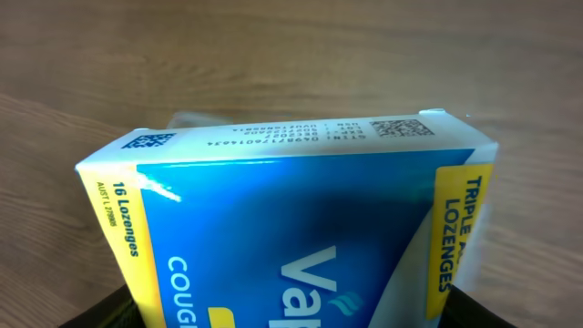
<question>the depth at pixel (358, 115)? (in cm)</question>
<answer>36.8</answer>
<question>Depth-wise, which is further back, pixel (550, 248) or pixel (233, 227)?</question>
<answer>pixel (550, 248)</answer>
<question>What is the distance between pixel (481, 115) and pixel (433, 307), measured point to point? (in cm)</question>
<answer>33.3</answer>
<question>Pixel (518, 24) is how far from the camera? (in cm)</question>
<answer>33.0</answer>
